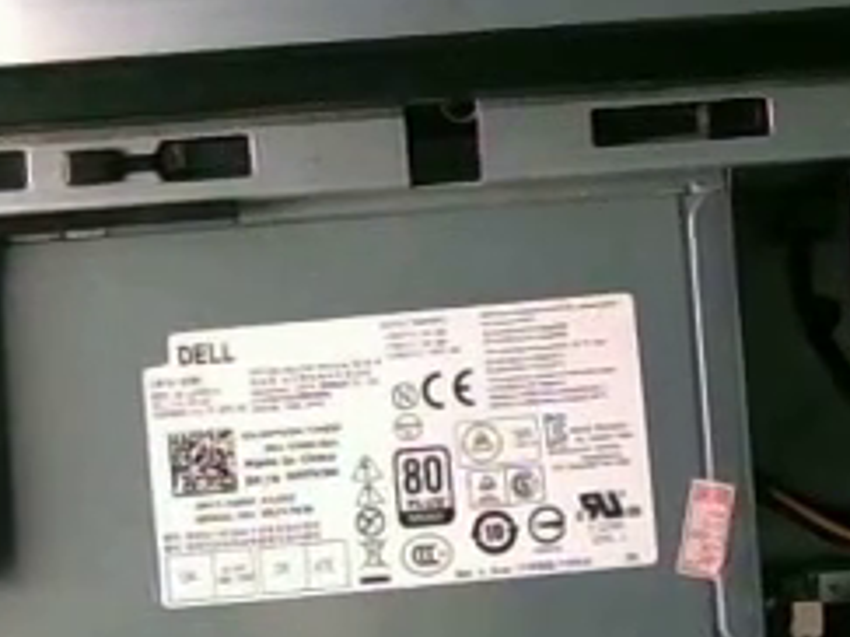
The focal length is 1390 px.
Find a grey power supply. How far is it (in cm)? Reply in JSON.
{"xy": [355, 456], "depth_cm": 21.6}
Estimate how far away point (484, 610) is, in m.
0.215
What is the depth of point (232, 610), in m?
0.215
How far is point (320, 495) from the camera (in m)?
0.216
